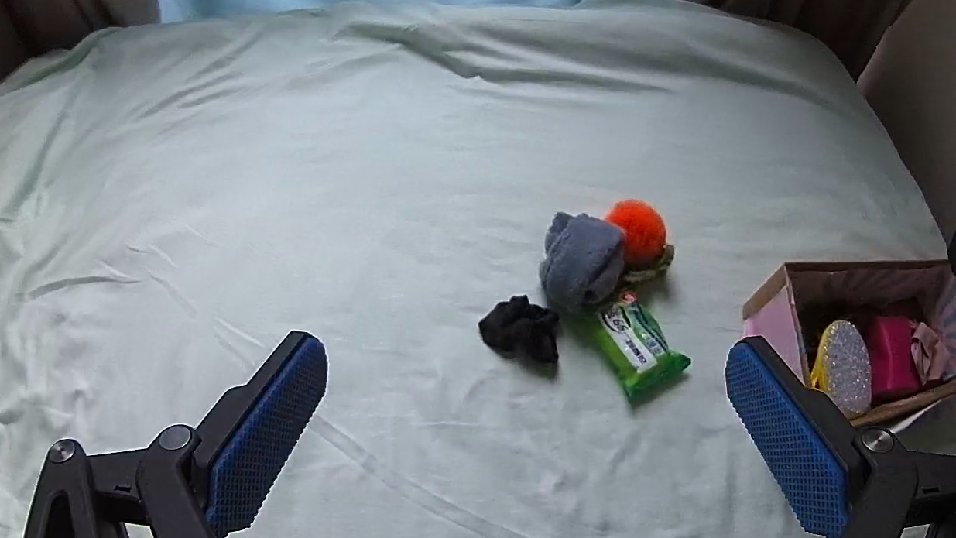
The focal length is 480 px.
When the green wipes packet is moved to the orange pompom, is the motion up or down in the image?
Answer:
Up.
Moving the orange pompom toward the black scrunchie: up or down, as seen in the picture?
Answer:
Down.
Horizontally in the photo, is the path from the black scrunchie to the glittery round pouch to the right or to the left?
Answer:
Right.
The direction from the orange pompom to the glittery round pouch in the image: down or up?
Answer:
Down.
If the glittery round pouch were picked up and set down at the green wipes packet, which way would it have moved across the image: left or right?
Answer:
Left.
